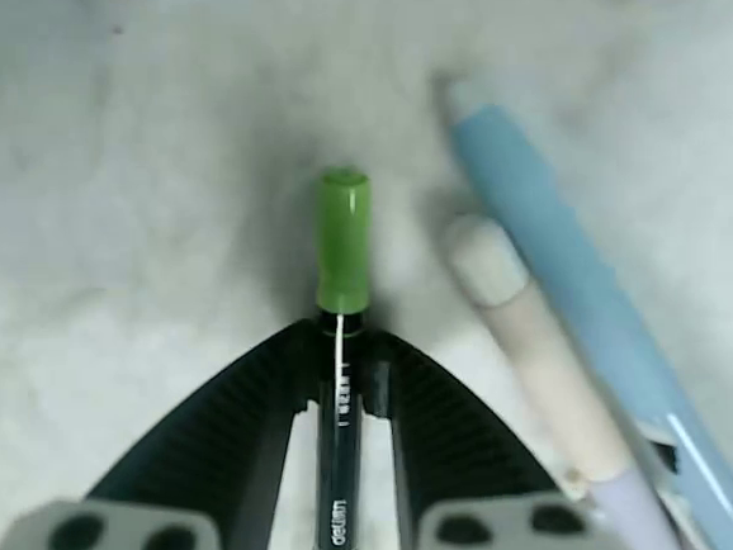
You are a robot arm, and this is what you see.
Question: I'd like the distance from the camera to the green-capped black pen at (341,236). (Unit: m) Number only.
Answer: 0.109

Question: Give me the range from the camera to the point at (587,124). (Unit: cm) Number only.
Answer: 9.6

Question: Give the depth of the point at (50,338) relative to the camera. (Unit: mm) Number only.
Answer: 134

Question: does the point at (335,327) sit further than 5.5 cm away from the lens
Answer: Yes

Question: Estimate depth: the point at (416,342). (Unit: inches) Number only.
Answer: 4.9

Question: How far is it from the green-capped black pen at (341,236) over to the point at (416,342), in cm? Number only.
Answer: 3.0

